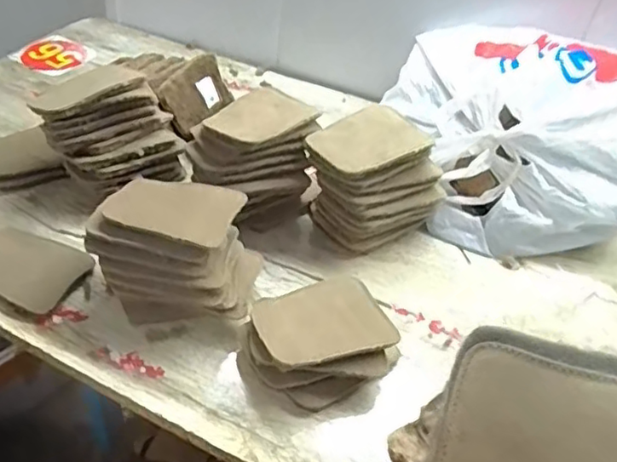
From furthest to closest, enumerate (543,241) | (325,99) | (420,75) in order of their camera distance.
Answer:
(325,99), (420,75), (543,241)

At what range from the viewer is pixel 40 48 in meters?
0.970

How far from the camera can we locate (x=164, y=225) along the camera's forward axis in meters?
0.504

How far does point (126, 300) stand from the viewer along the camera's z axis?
1.705ft

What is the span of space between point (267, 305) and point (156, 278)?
101 millimetres

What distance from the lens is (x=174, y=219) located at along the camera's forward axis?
506 mm

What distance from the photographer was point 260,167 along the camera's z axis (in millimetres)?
626

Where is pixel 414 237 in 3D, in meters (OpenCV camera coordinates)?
(0.116, 0.008, 0.690)

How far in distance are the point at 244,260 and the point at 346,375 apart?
144 mm

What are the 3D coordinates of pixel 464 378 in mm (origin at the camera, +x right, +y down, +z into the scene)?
(76, 73, 303)

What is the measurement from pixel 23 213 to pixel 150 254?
0.814 feet

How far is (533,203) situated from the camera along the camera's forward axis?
674 mm

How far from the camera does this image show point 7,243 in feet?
1.923

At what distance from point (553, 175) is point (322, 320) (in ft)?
1.039

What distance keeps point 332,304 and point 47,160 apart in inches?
15.44

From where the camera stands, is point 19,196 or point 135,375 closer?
point 135,375

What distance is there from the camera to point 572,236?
0.684 m

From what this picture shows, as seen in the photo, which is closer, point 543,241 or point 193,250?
point 193,250

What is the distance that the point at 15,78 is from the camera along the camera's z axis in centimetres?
88.6

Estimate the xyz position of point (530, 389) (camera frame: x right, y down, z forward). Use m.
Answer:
(0.101, 0.073, 0.287)

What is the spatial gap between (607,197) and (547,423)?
1.491 ft

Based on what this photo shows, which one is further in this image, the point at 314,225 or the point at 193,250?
the point at 314,225

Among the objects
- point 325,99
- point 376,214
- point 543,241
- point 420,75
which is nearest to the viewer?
point 376,214
